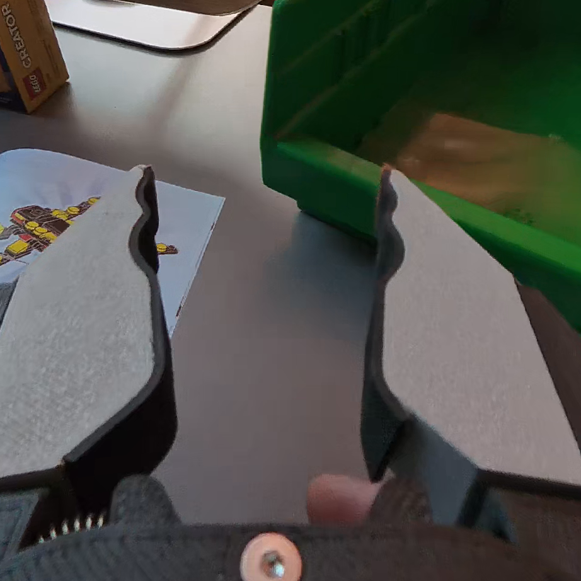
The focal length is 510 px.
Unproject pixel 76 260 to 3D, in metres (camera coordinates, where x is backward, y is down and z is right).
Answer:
(-0.095, -0.007, -0.041)

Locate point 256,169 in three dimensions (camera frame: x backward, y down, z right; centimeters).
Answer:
(-26.7, -6.8, -1.9)

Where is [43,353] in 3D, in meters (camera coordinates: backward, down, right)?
(-0.078, 0.009, -0.038)

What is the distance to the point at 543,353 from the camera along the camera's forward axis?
0.08 m

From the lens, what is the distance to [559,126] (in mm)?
297

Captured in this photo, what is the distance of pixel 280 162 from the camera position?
0.20 m

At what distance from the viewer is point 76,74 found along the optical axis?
315mm

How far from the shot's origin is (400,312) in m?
0.09

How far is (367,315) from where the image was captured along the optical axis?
216 millimetres

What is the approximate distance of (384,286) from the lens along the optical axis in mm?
99

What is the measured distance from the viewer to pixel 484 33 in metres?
0.36

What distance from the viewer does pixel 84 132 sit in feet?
0.92
